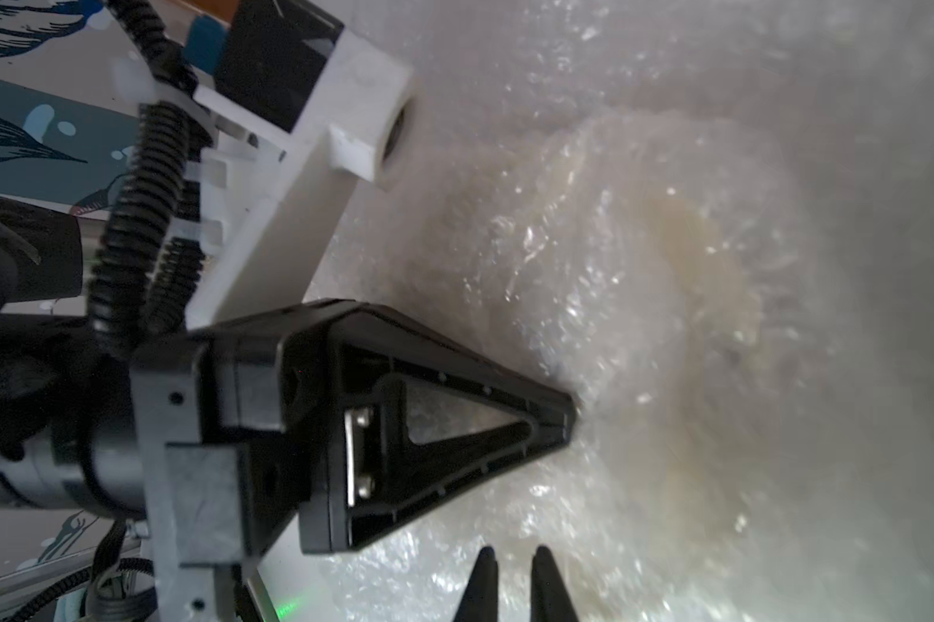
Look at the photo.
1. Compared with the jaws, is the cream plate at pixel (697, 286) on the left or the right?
To grasp the cream plate at pixel (697, 286), the jaws have to slide right.
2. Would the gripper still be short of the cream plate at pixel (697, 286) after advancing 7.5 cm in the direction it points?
nope
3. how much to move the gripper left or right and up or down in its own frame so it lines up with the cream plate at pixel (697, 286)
In the gripper's own frame, pointing the fingers straight at the cream plate at pixel (697, 286) calls for a shift of 4.9 cm right and 5.2 cm up.
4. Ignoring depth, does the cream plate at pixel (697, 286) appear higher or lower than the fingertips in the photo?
The cream plate at pixel (697, 286) is higher in the photo.
